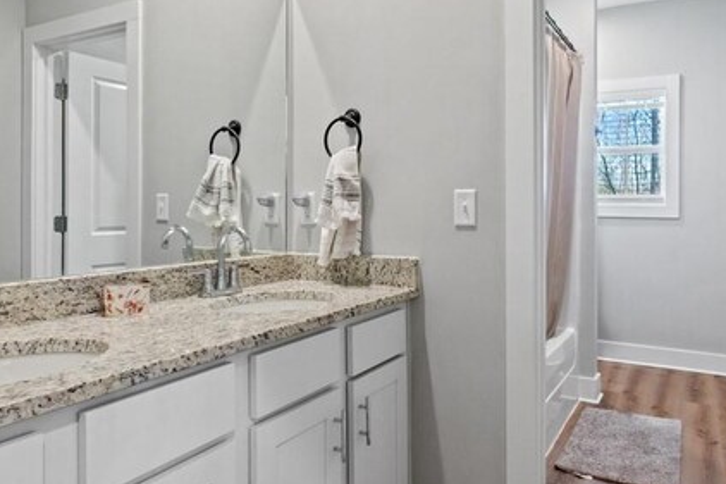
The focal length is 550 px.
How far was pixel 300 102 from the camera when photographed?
6.85 ft

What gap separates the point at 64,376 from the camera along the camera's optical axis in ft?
3.12

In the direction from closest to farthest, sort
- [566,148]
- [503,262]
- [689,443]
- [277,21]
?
[503,262]
[277,21]
[689,443]
[566,148]

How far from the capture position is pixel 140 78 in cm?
170

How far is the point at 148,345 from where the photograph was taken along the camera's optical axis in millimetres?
1161

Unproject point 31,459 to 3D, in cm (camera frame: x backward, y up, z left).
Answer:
(-87, -32, 48)

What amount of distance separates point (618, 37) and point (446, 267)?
119 inches

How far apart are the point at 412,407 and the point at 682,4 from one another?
342 centimetres

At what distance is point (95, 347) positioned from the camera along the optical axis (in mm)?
1236

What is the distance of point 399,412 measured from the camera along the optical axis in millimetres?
1807

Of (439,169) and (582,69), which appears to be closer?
(439,169)

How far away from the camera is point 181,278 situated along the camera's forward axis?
180 centimetres

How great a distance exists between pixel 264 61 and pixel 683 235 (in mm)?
3092

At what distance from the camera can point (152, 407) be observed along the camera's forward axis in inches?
41.1

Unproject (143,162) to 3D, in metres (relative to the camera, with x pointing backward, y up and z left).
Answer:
(-1.73, 0.25, 0.67)

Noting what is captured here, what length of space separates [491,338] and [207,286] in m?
0.93

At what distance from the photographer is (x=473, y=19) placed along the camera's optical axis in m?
1.67

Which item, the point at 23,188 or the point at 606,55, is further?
the point at 606,55

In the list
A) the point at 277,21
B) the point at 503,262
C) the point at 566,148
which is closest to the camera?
the point at 503,262

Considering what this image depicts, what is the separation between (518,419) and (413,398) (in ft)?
1.22

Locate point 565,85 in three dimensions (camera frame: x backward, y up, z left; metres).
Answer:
(-2.95, 0.88, -1.14)

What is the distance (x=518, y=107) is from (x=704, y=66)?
2.77 meters

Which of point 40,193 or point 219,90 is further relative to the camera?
point 219,90
